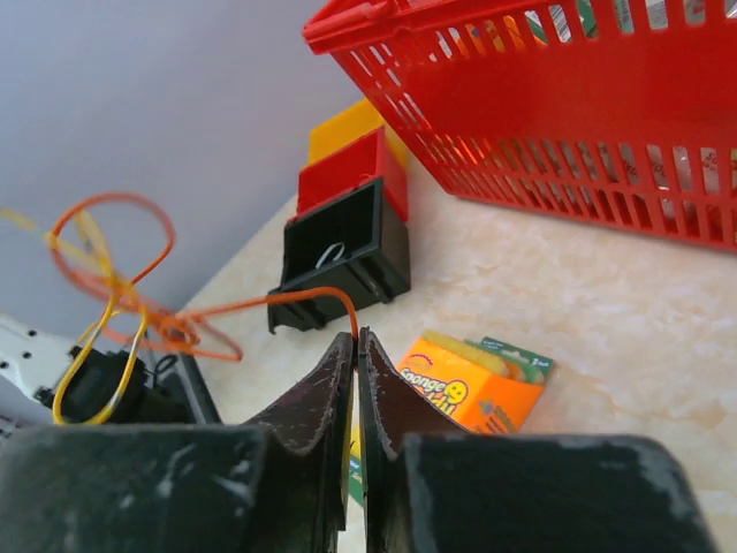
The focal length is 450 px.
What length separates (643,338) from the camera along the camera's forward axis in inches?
12.38

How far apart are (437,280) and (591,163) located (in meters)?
0.186

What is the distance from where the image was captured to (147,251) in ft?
2.486

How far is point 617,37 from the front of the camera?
22.4cm

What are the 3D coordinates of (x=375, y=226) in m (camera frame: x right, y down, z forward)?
(0.007, -0.053, 0.443)

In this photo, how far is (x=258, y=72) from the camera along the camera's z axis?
2.455ft

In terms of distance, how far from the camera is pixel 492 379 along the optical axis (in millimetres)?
286

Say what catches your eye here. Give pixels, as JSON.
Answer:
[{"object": "yellow strand", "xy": [80, 362]}, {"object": "orange wire", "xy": [113, 249]}]

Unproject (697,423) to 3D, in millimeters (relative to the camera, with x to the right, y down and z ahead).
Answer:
(196, 85, 266)

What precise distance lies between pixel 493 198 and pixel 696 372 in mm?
242

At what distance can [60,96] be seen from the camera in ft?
2.057

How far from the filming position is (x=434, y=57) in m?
0.327

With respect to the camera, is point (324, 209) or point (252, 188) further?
point (252, 188)

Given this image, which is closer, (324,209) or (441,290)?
(441,290)

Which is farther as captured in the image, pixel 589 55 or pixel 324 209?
pixel 324 209

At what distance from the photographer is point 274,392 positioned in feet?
1.628

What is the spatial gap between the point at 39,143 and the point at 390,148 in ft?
1.634

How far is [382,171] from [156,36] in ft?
1.410
